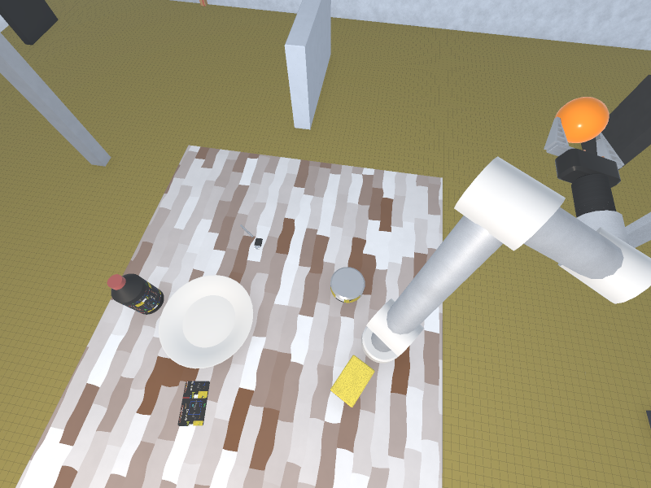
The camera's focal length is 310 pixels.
What's the range from the camera to the can @ [347, 285] (m)? Answer in a sentence. The scene depth at the can @ [347, 285] is 0.750 m.
Tell which is farther away: the sponge @ [352, 381] or the spot at pixel [384, 121]. Answer in a sentence. Of the sponge @ [352, 381] and the spot at pixel [384, 121], the one sitting further away is the spot at pixel [384, 121].
Compute the depth of the bottle @ [136, 293] in camera coordinates. (Unit: m) Answer in a sentence. The bottle @ [136, 293] is at a depth of 0.671 m.
Please report the distance between the lens and the plate @ [206, 321]. (Unit: m) Answer in a sentence. The plate @ [206, 321] sits 0.742 m from the camera.
What's the z-distance of the spot at pixel [75, 232] from the camera (m)? Answer in a sentence. From the viewpoint of this photo, the spot at pixel [75, 232] is 1.631 m away.
Looking at this photo, what's the depth of the spot at pixel [306, 472] (m)? Answer in a sentence. In camera coordinates, the spot at pixel [306, 472] has a depth of 0.609 m.
